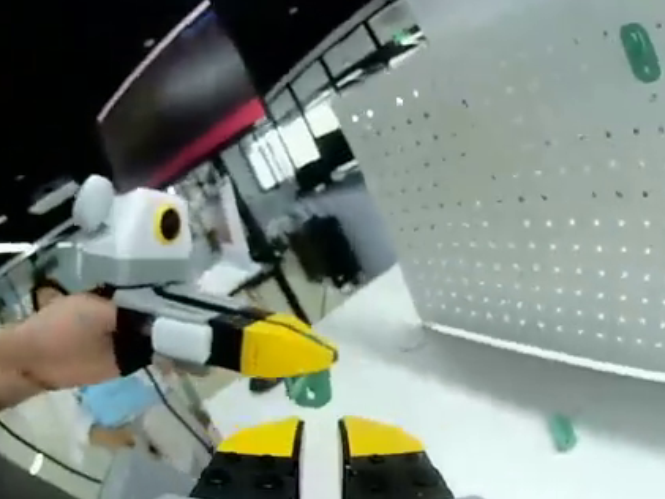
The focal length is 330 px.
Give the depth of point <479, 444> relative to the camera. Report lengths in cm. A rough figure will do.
28 centimetres, roughly.
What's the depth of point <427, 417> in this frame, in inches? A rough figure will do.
It's 14 inches away.
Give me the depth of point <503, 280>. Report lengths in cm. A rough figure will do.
35 centimetres from the camera.
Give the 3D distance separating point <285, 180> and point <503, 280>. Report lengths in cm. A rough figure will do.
Estimated: 500 centimetres.
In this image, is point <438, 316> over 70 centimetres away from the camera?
no
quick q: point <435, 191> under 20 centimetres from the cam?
no
